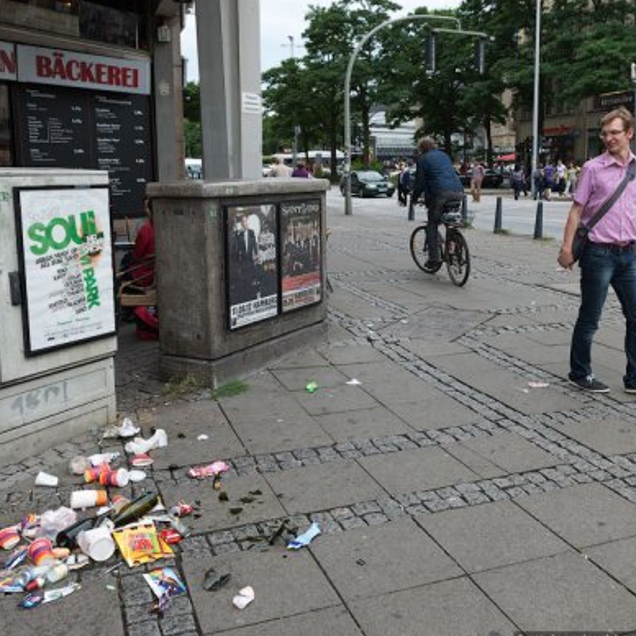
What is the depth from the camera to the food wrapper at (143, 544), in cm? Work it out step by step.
Edge pixels: (112, 533), (174, 556)
True size across the view ≈ 28.5 cm
Size in pixels = √((174 − 112)² + (556 − 533)²) = 66 px
Focal length ≈ 830 px
Depth = focal length × true size ÷ size in pixels = 830 × 28.5 ÷ 66 = 358.4 cm
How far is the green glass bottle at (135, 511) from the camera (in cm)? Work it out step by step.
Edge pixels: (113, 523), (159, 496)
True size across the view ≈ 24.9 cm
Size in pixels = √((159 − 113)² + (523 − 496)²) = 53 px
Depth = focal length × true size ÷ size in pixels = 830 × 24.9 ÷ 53 = 389.9 cm
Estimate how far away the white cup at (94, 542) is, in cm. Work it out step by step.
Edge pixels: (77, 544), (115, 544)
True size across the view ≈ 16.0 cm
Size in pixels = 115 − 77 = 38 px
Depth = focal length × true size ÷ size in pixels = 830 × 16.0 ÷ 38 = 349.5 cm
